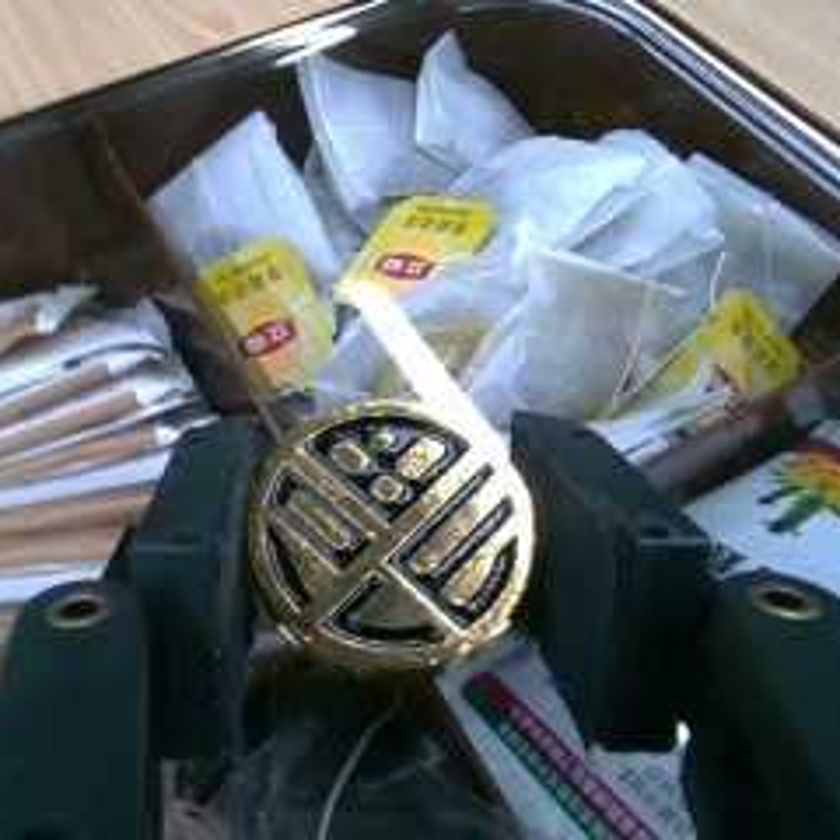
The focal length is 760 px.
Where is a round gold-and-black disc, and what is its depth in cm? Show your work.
Location: (393, 516)
Edge pixels: (392, 404), (392, 670)
Size in the image = 670 − 404 = 266 px
Actual size ≈ 3.1 cm
Distance from the camera = focal length × actual size / size in the image = 760 × 3.1 / 266 = 8.9 cm
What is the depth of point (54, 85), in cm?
26.9
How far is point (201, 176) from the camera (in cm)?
17.8
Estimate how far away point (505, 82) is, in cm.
20.0
